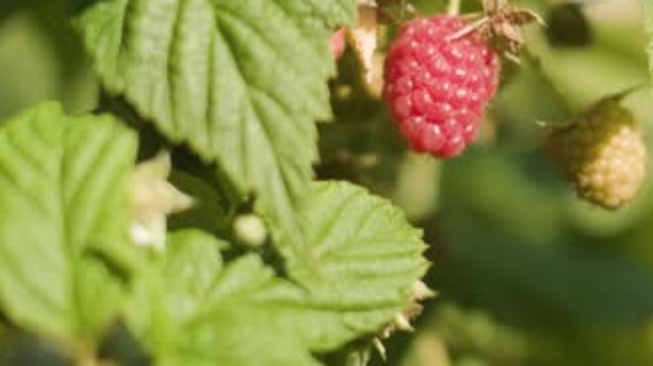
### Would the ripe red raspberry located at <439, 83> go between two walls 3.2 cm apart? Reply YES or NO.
YES

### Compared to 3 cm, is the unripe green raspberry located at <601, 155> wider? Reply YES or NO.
NO

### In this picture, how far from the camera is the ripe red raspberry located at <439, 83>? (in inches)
12.2

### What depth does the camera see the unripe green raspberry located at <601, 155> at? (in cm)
34.0

